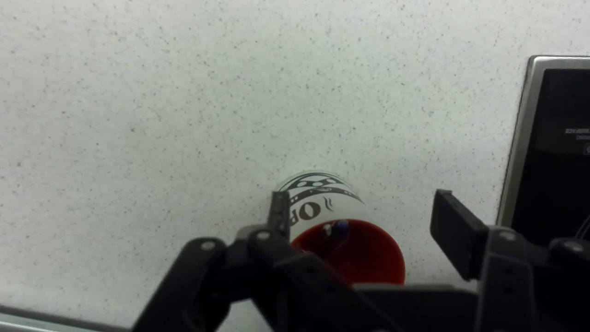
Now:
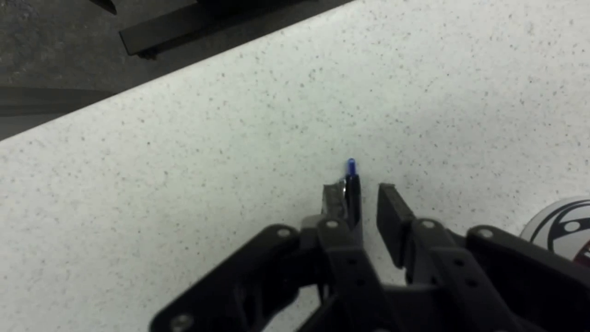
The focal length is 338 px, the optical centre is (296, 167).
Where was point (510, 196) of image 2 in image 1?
[279, 157]
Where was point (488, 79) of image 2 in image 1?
[287, 58]
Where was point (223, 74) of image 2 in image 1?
out of view
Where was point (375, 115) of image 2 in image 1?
[188, 51]
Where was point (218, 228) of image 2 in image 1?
[17, 97]
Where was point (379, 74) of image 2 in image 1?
[200, 17]
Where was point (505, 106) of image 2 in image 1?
[294, 85]
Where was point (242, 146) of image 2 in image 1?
[60, 31]
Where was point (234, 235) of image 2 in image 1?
[32, 108]
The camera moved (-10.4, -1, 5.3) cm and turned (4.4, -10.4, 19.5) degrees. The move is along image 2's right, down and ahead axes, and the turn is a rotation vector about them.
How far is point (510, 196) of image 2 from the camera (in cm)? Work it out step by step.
Match in image 1: (279, 157)
Lens distortion: small
Corrected for the turn = (279, 157) rotated by (-4.4, 10.4, -19.5) degrees = (341, 178)
Parallax in x = 341 - 510 = -169 px
Pixels from centre = 341 - 296 = 45 px
Depth = (focal length × move right - pixels from centre × move ahead) / parallax = (338 × (-10.4) - 45 × 5.3) / (-169) = (-3515.2 - 238.5) / (-169) = -3753.7 / (-169) = 22.2 cm
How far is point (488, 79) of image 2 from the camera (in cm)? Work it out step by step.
Match in image 1: (287, 58)
Lens distortion: small
Corrected for the turn = (287, 58) rotated by (-4.4, 10.4, -19.5) degrees = (316, 84)
Parallax in x = 316 - 488 = -172 px
Pixels from centre = 316 - 296 = 20 px
Depth = (focal length × move right - pixels from centre × move ahead) / parallax = (338 × (-10.4) - 20 × 5.3) / (-172) = (-3515.2 - 106) / (-172) = -3621.2 / (-172) = 21.1 cm
